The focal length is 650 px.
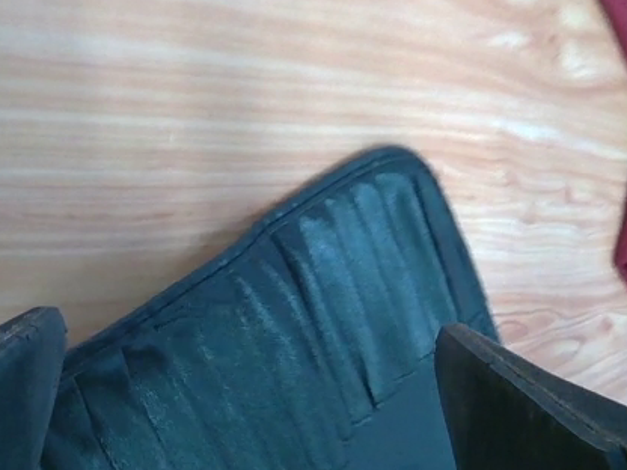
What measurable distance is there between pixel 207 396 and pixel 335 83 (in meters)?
0.12

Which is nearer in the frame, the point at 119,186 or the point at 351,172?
the point at 119,186

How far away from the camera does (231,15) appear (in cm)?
21.8

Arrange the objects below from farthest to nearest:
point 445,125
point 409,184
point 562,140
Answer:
point 562,140 > point 445,125 > point 409,184

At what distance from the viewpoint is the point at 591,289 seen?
371mm

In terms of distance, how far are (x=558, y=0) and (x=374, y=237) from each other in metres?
0.19

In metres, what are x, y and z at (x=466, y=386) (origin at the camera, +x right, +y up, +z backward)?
(0.030, -0.030, -0.130)

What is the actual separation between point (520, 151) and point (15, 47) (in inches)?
9.42

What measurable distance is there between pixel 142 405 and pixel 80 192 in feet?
0.22

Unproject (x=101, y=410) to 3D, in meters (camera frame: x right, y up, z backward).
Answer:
(-0.061, -0.051, -0.181)

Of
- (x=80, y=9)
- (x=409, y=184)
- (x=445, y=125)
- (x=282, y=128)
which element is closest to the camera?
(x=80, y=9)

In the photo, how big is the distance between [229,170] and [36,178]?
0.212 feet

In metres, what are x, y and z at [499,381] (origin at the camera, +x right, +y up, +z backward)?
(0.031, -0.025, -0.113)

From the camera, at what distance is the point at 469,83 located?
11.88 inches

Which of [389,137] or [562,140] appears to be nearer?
[389,137]

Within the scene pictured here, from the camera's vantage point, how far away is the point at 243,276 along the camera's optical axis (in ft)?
0.70

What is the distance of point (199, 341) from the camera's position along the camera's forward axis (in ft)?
0.66

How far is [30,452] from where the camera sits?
12.2cm

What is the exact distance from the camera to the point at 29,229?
6.84 inches

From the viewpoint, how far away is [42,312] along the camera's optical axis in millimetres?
136

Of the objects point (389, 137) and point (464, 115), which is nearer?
point (389, 137)

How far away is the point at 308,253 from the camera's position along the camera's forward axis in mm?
230
